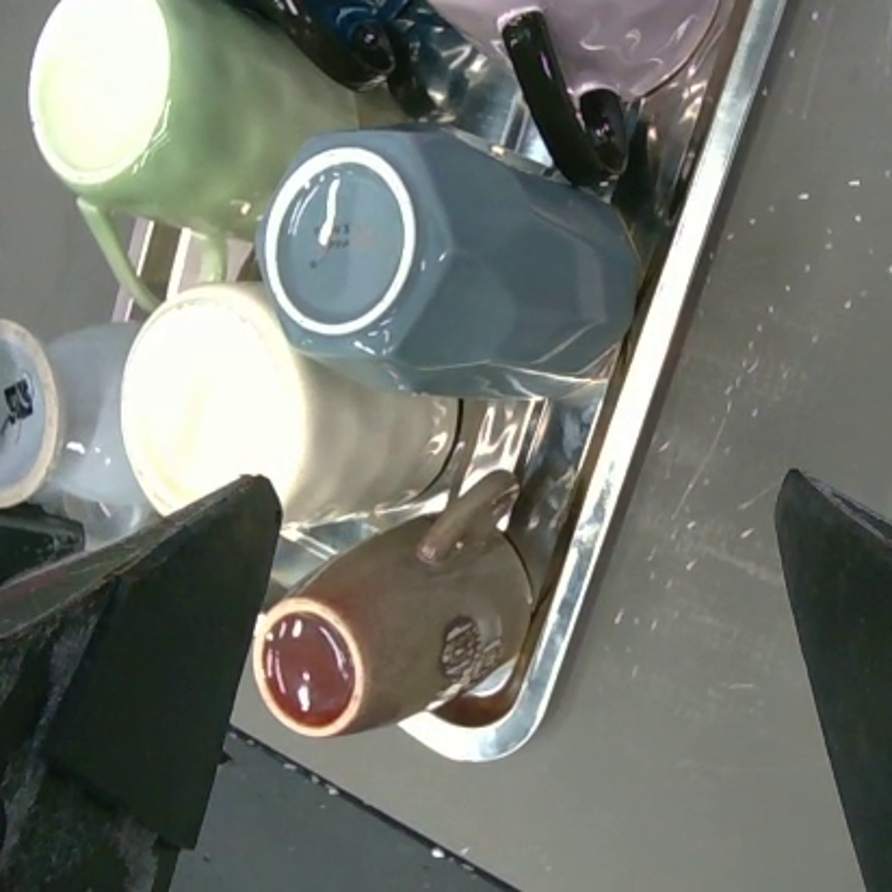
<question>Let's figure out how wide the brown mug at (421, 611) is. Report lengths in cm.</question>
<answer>Around 5.9 centimetres, I'd say.</answer>
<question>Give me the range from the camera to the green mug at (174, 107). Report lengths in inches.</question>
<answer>10.8 inches from the camera.</answer>
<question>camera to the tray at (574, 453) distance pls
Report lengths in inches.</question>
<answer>It's about 12.2 inches away.</answer>
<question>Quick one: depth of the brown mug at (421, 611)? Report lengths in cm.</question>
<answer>Somewhere near 26.7 centimetres.</answer>
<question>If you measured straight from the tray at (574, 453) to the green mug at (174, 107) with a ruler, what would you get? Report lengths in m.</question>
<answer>roughly 0.178 metres</answer>
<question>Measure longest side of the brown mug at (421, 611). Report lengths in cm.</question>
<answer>Roughly 9.9 centimetres at its longest.</answer>
